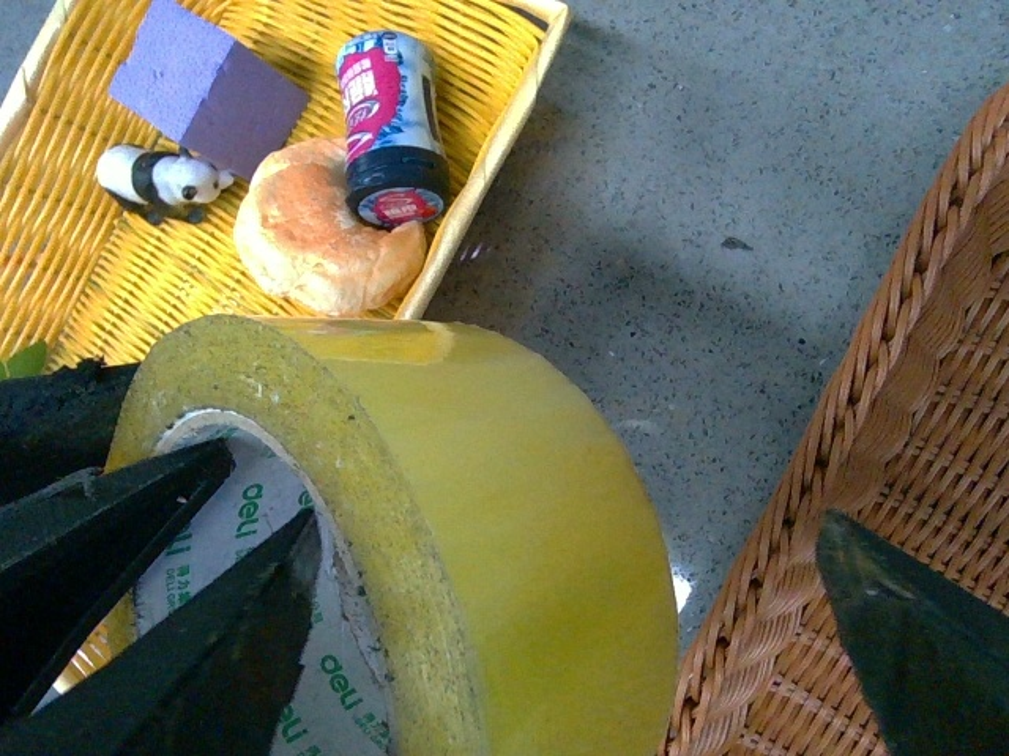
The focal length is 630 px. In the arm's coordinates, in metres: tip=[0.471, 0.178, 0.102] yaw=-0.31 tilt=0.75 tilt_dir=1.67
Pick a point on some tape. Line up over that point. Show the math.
Tape: at (495, 618)
Spot straight below the gripper: (554, 526)
Error right in the picture ~ -0.002 m
Error up in the picture ~ -0.011 m
Picture right, in the arm's axes = (cos(yaw), sin(yaw)) = (cos(-0.31), sin(-0.31)) = (0.952, -0.305)
Picture up, in the arm's axes = (-sin(yaw), cos(yaw)) = (0.305, 0.952)
Move = error right * picture right + error up * picture up = -0.002 * (0.952, -0.305) + (-0.011) * (0.305, 0.952) = (-0.005, -0.010) m
Target = tip + move = (0.471, 0.178) + (-0.005, -0.010) = (0.466, 0.168) m
Length of the move = sqrt((-0.005)**2 + (-0.010)**2) = 0.011 m
Lined up to begin with (within 0.02 m)? 0.011 < 0.02, so yes
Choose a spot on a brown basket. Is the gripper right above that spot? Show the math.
Brown basket: at (905, 441)
Spot straight below the gripper: (554, 526)
Error right in the picture ~ 0.090 m
Error up in the picture ~ 0.024 m
Picture right, in the arm's axes = (cos(yaw), sin(yaw)) = (cos(-0.31), sin(-0.31)) = (0.952, -0.305)
Picture up, in the arm's axes = (-sin(yaw), cos(yaw)) = (0.305, 0.952)
Move = error right * picture right + error up * picture up = 0.090 * (0.952, -0.305) + 0.024 * (0.305, 0.952) = (0.093, -0.005) m
Target = tip + move = (0.471, 0.178) + (0.093, -0.005) = (0.564, 0.173) m
Length of the move = sqrt(0.093**2 + (-0.005)**2) = 0.093 m
Lined up (within 0.02 m)? 0.093 >= 0.02, so no
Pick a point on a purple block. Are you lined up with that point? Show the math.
Purple block: at (191, 79)
Spot straight below the gripper: (554, 526)
Error right in the picture ~ -0.214 m
Error up in the picture ~ 0.195 m
Picture right, in the arm's axes = (cos(yaw), sin(yaw)) = (cos(-0.31), sin(-0.31)) = (0.952, -0.305)
Picture up, in the arm's axes = (-sin(yaw), cos(yaw)) = (0.305, 0.952)
Move = error right * picture right + error up * picture up = -0.214 * (0.952, -0.305) + 0.195 * (0.305, 0.952) = (-0.144, 0.251) m
Target = tip + move = (0.471, 0.178) + (-0.144, 0.251) = (0.327, 0.429) m
Length of the move = sqrt((-0.144)**2 + 0.251**2) = 0.289 m
Lined up (within 0.02 m)? 0.289 >= 0.02, so no
